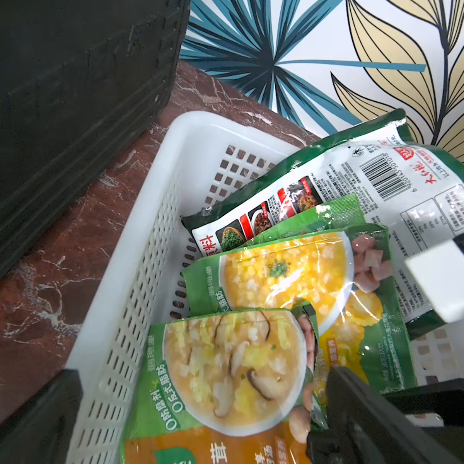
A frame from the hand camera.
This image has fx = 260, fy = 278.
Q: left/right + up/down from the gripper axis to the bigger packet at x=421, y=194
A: 6.2 inches to the right; 1.0 inches up
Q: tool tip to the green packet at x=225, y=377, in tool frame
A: 0.6 inches to the right; 2.9 inches down; 2.0 inches forward
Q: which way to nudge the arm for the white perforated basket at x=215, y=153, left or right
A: right
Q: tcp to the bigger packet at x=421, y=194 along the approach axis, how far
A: approx. 4.5 inches
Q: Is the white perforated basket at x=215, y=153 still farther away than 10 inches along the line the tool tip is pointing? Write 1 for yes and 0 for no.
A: 0
